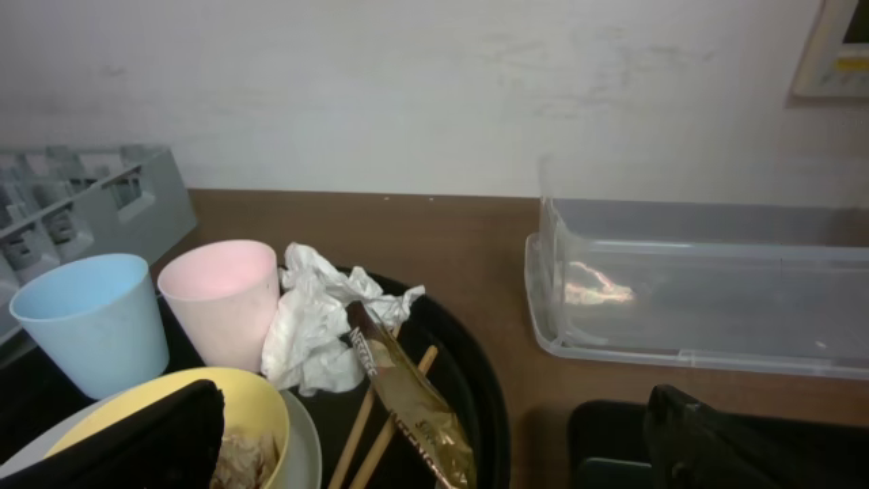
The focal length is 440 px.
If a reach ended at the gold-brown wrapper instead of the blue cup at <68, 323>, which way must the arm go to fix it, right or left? left
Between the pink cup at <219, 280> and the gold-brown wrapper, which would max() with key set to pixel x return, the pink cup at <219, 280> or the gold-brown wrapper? the gold-brown wrapper
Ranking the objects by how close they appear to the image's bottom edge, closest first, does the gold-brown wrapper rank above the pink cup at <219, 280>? yes
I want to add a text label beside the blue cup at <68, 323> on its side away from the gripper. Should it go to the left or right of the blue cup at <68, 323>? left
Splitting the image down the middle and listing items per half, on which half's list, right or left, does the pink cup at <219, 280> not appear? right
